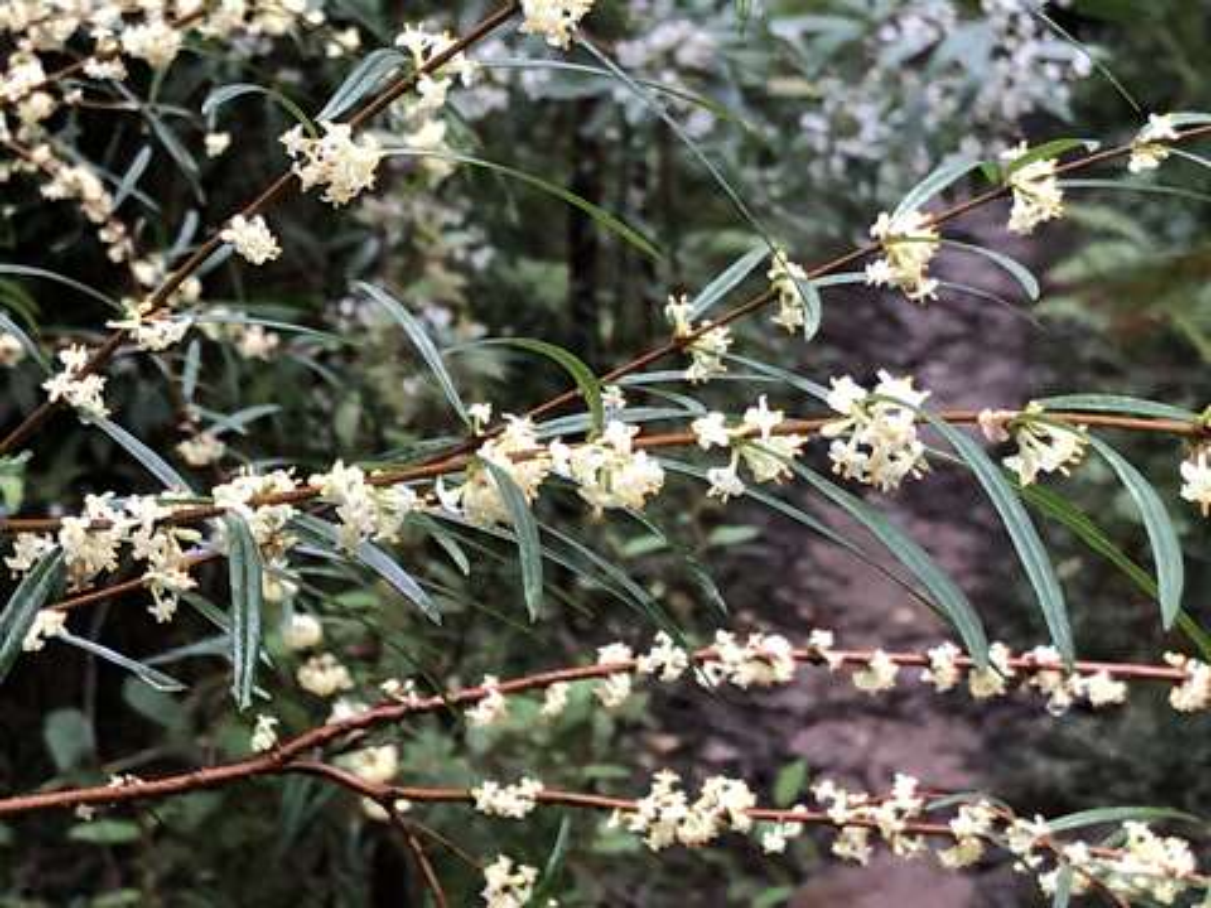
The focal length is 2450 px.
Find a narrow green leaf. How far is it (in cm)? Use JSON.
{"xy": [548, 190], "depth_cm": 41.7}
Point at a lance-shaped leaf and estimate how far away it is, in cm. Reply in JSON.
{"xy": [1017, 533], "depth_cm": 39.0}
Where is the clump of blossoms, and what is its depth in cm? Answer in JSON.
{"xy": [684, 813], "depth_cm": 46.7}
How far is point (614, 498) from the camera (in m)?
0.39
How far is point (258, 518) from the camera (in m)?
0.39
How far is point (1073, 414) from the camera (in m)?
0.39
